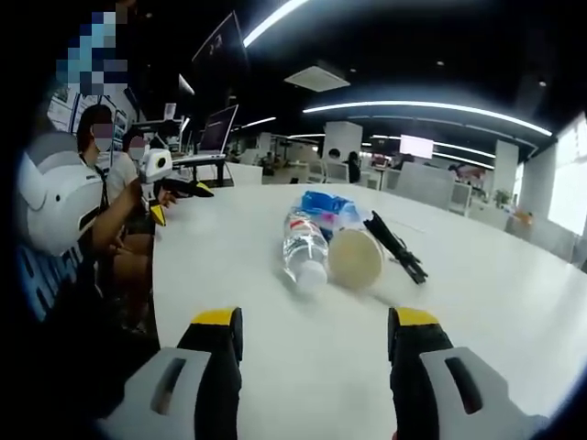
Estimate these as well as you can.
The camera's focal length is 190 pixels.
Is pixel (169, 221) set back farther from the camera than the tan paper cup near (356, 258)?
yes
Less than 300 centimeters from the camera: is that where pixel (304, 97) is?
no
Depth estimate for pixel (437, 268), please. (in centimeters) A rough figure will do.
29 centimeters
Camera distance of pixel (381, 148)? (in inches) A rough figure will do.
182 inches
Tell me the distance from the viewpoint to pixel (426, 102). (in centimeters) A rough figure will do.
298 centimeters
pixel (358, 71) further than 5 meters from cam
no
